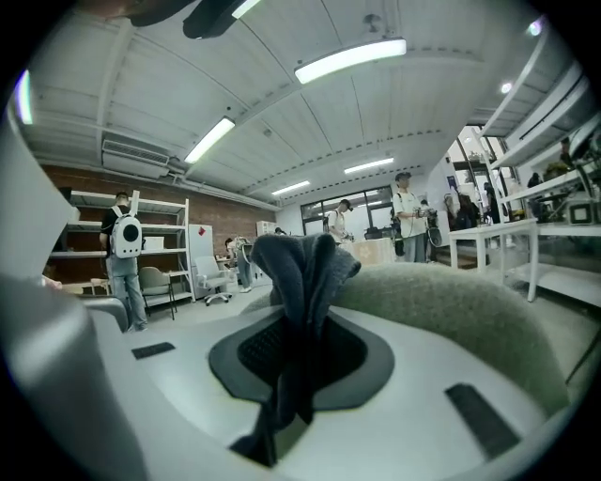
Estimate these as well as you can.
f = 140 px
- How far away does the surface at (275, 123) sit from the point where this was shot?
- 79.4 inches.
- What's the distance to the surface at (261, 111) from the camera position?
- 58.7 inches.
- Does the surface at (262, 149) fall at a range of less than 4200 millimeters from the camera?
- Yes.
